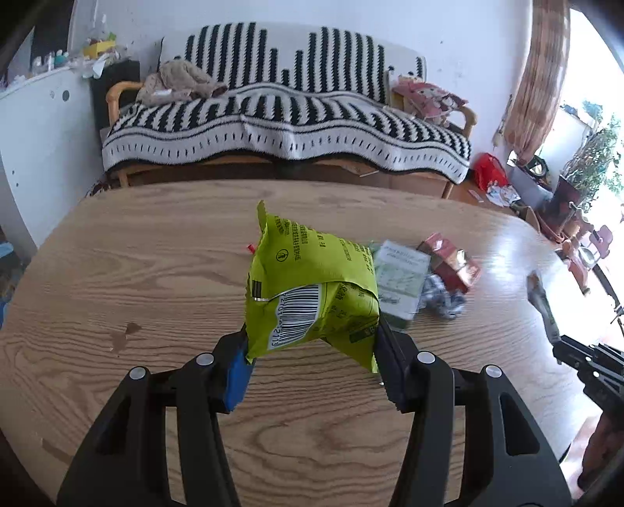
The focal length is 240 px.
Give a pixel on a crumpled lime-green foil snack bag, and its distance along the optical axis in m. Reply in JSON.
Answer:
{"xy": [308, 289], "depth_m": 0.090}

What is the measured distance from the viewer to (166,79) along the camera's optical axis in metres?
0.81

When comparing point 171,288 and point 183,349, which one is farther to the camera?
point 171,288

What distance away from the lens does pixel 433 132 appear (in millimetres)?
880

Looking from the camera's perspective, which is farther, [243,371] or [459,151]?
[459,151]

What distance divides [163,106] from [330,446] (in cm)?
113.7

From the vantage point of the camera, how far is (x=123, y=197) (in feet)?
1.08

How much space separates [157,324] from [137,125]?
2.897ft

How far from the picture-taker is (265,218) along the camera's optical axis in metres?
0.10

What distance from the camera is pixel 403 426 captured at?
0.16 metres

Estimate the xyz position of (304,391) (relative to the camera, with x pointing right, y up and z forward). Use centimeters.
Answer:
(-0.8, -11.4, 17.5)

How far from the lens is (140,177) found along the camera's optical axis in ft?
2.61

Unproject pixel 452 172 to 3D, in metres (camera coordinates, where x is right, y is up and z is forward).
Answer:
(0.678, 0.393, 0.977)

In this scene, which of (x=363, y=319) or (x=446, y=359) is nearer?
(x=363, y=319)

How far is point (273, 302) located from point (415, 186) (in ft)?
3.81

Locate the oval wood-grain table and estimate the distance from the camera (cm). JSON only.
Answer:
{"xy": [156, 254], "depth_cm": 25.4}

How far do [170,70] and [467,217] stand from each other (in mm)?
1417

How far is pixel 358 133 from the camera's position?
81.8 centimetres

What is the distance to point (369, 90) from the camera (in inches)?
44.56
